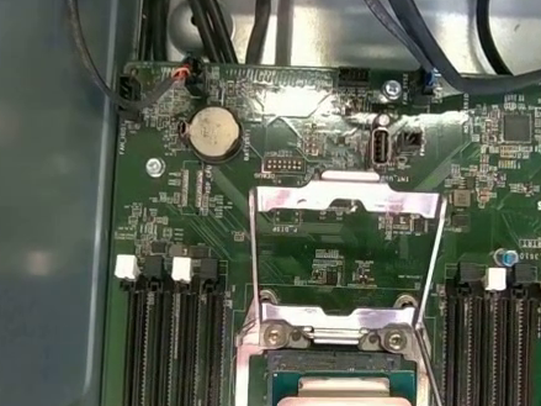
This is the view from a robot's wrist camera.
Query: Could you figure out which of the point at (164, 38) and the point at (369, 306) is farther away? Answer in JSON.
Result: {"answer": "point at (164, 38)"}
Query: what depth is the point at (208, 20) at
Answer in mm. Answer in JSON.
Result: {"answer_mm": 220}
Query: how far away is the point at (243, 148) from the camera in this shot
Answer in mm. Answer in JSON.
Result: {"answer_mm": 201}
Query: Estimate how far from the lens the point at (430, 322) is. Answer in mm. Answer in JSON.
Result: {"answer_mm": 185}
